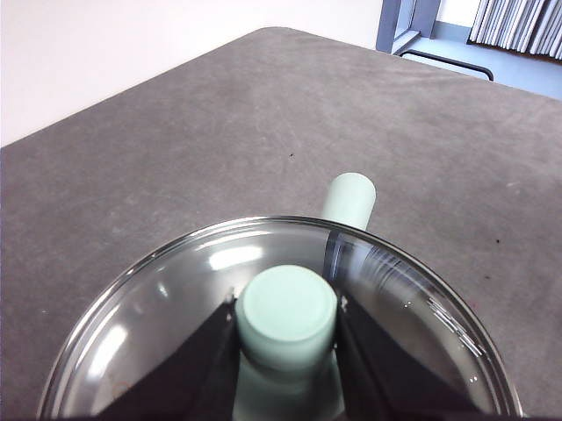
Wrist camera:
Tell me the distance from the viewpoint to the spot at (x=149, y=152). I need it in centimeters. Its depth is about 48.1 cm.
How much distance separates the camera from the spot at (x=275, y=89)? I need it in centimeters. It's about 61.3 cm away.
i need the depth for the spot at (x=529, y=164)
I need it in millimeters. 491 mm.
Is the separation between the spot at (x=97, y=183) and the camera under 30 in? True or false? True.
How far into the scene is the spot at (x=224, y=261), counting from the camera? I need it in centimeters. The spot at (x=224, y=261) sits about 18.7 cm away.
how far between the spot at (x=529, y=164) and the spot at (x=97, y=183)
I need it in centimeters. That's roughly 50.7 cm.
